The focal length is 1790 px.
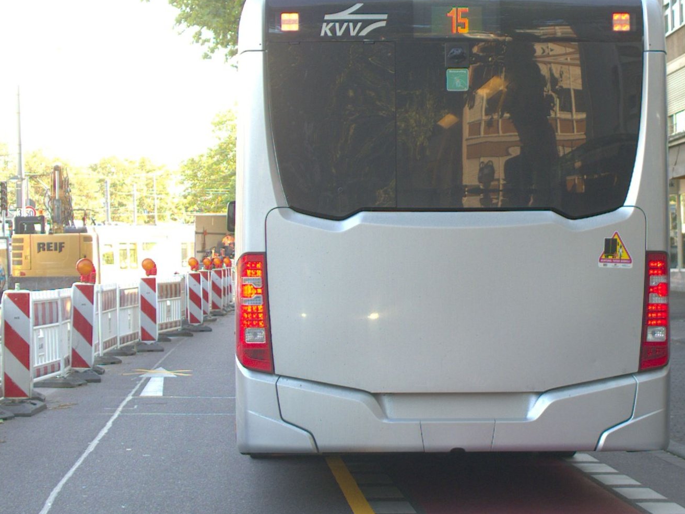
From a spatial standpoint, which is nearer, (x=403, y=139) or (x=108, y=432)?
(x=403, y=139)

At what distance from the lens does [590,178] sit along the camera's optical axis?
9892 millimetres

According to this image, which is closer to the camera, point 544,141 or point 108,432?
point 544,141

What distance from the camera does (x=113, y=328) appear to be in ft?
82.0

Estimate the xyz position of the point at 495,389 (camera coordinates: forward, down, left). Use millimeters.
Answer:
(9880, 730, -844)

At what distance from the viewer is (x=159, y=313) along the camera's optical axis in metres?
28.7

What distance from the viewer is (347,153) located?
32.3 ft

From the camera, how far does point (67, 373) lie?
2027 centimetres

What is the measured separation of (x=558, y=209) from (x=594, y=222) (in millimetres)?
216

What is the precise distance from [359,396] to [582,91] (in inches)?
81.6

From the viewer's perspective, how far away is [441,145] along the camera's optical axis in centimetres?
988

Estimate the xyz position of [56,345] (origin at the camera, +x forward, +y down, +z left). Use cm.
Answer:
(1976, 96, 316)

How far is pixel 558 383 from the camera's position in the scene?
990 centimetres

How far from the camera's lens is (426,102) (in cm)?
986

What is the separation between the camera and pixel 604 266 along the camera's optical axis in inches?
388

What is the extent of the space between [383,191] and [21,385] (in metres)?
8.29

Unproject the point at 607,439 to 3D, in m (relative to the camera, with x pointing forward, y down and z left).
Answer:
(9.91, 1.01, -1.47)

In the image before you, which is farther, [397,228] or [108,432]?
[108,432]

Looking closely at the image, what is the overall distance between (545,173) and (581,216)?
1.12 feet

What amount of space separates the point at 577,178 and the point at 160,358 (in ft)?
55.1

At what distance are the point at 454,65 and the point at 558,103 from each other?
24.2 inches
